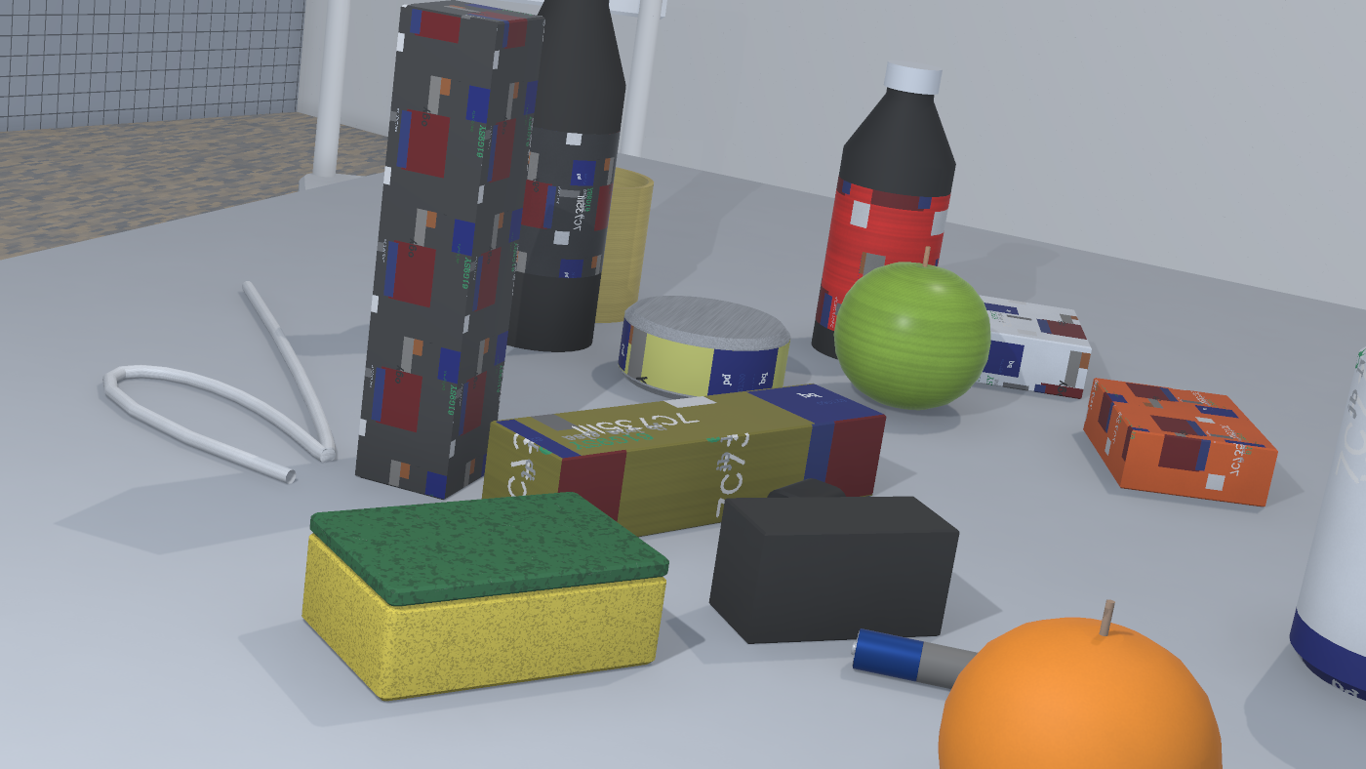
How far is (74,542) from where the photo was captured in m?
0.70

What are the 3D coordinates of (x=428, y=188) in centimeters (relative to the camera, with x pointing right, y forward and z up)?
(-9.9, 76.6, 7.6)

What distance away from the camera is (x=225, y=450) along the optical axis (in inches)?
31.56

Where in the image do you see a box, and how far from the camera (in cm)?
(831, 568), 70.3 cm

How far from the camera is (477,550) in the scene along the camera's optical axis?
64.6cm

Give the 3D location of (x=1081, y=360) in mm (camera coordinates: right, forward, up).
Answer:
(217, 1074, 13)

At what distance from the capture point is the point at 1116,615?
30.62 inches

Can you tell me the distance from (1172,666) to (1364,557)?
0.652 feet

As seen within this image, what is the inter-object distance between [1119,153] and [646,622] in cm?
366.2

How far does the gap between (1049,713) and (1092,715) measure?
1.1 cm

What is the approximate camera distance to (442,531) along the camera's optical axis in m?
0.66

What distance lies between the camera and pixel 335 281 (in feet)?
3.61

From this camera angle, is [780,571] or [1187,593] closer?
[780,571]

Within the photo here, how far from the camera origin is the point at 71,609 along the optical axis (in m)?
0.65

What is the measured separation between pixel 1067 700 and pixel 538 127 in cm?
53.4

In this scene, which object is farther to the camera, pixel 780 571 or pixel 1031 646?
pixel 780 571

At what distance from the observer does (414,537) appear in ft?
2.13

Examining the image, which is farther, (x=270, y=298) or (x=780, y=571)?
(x=270, y=298)
